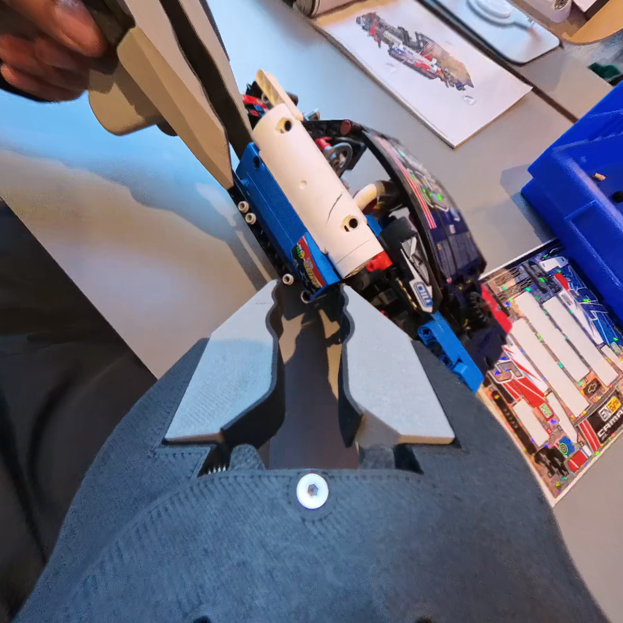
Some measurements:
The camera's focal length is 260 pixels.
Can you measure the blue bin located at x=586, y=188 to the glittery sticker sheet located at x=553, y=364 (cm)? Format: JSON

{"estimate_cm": 15.6}

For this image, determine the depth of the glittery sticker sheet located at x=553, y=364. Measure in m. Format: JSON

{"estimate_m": 0.220}

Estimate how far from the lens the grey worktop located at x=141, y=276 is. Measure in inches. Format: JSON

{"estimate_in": 7.1}

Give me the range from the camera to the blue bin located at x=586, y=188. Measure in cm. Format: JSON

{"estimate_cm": 22.7}

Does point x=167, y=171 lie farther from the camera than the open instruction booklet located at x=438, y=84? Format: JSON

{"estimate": false}

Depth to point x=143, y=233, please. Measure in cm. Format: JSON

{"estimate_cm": 19.2}

